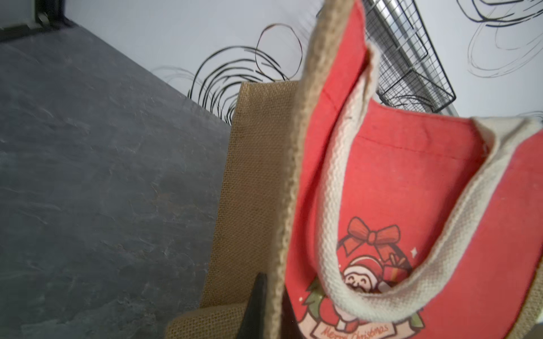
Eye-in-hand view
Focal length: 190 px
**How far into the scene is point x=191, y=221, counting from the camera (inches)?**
11.6 in.

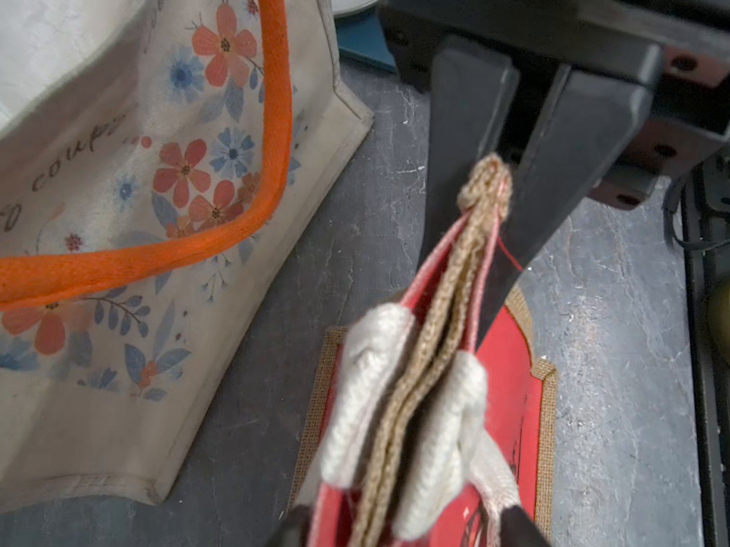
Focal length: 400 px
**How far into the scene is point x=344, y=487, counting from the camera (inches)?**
2.9 in.

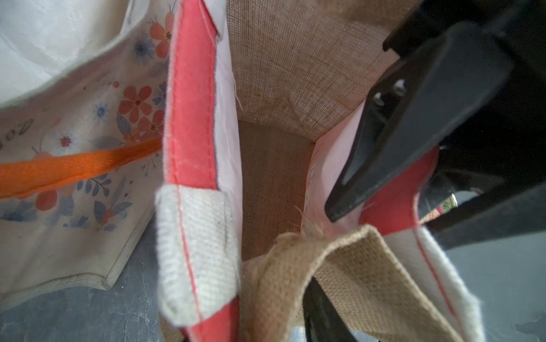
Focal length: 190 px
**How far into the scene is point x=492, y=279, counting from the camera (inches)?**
13.5 in.

